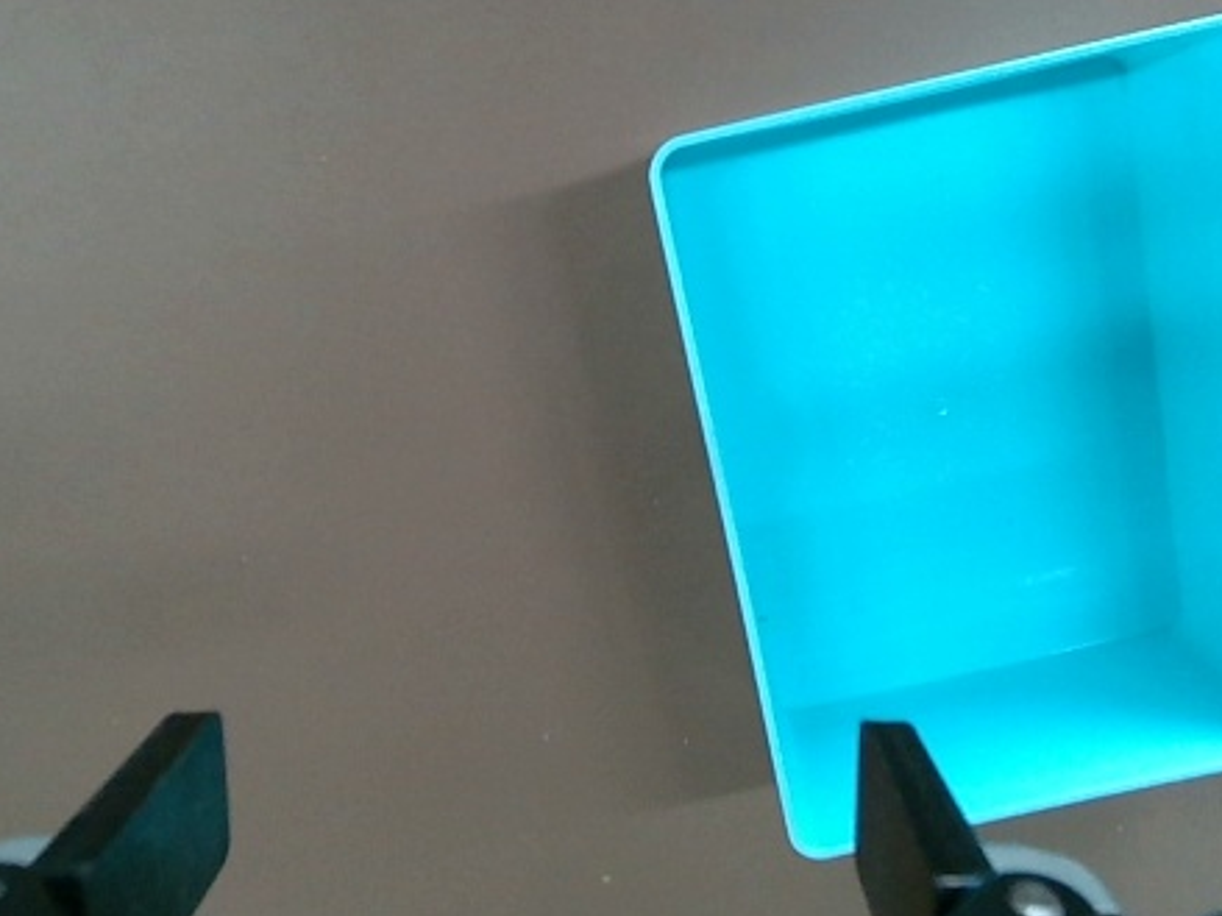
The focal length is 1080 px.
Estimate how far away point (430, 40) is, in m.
0.48
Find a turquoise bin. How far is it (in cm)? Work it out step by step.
Pixel: (989, 313)
Opposite edges: (957, 77), (1109, 791)
Size in the image = sqrt((1109 - 957)^2 + (791 - 77)^2) = 730 px
Real size ≈ 32.6 cm
Depth = focal length * real size / size in the image = 1080 * 32.6 / 730 = 48.2 cm
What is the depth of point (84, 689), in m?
0.55
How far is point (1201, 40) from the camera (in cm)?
43.8
